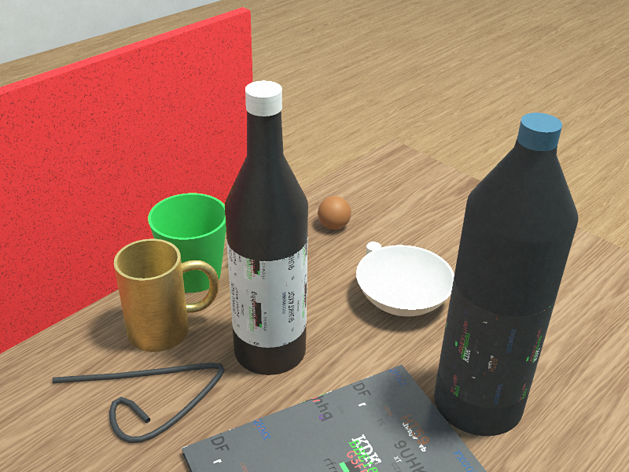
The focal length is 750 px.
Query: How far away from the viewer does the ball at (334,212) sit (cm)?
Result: Close to 94.0 cm.
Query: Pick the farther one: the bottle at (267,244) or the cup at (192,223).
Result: That would be the cup.
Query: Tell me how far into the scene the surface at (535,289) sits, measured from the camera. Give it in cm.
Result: About 60.4 cm from the camera.
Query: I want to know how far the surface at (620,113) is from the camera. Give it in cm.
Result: Its depth is about 266.4 cm.
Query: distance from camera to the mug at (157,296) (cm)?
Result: Maybe 74.9 cm.
